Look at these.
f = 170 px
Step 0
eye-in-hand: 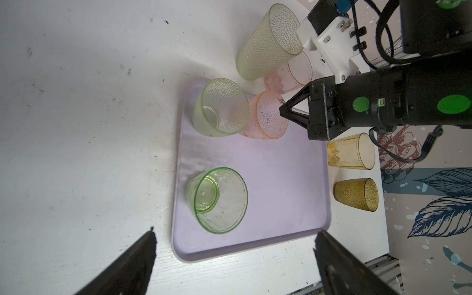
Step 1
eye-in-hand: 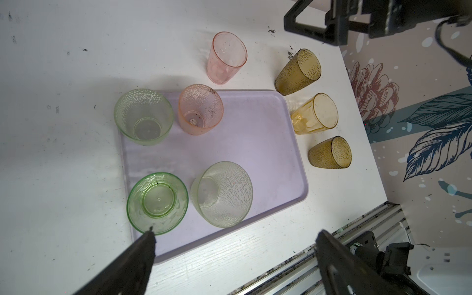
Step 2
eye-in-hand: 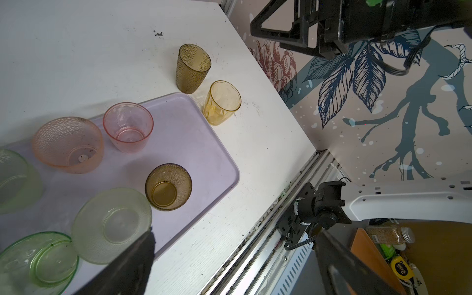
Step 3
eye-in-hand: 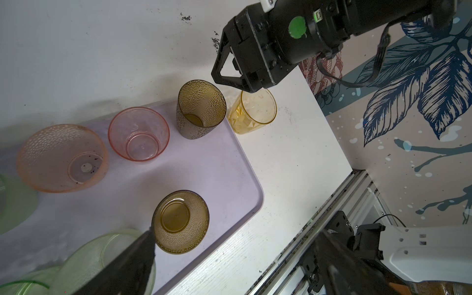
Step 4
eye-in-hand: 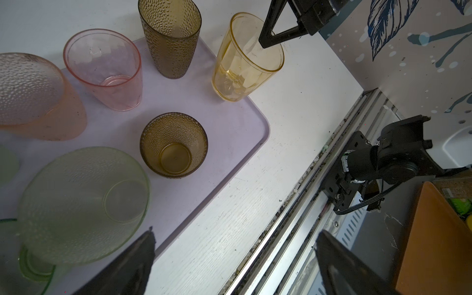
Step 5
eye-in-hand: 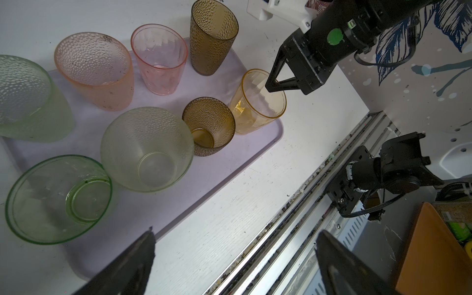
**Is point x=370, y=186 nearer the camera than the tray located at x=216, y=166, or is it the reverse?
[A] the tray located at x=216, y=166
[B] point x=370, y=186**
A

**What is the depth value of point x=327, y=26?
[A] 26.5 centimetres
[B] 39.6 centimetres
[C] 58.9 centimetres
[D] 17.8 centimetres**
D

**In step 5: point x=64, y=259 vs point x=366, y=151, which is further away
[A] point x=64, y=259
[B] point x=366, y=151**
B

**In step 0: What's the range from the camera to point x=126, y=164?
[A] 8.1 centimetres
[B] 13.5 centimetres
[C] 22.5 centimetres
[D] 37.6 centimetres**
C

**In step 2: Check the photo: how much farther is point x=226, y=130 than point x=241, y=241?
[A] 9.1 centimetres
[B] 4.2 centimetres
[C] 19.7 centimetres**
A

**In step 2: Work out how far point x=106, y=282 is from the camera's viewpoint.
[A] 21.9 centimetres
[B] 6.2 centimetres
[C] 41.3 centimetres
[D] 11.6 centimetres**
B

